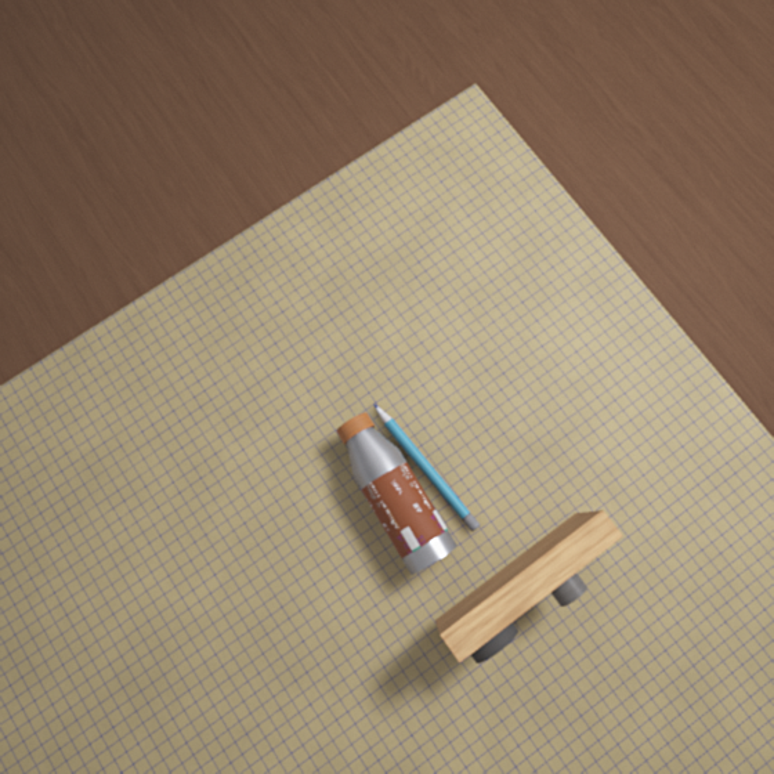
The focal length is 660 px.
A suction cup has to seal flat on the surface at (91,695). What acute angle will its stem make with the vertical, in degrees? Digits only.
0
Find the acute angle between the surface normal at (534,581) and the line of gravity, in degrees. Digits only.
0
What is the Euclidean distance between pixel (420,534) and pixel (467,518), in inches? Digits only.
2
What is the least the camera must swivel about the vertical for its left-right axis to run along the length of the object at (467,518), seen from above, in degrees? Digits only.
51
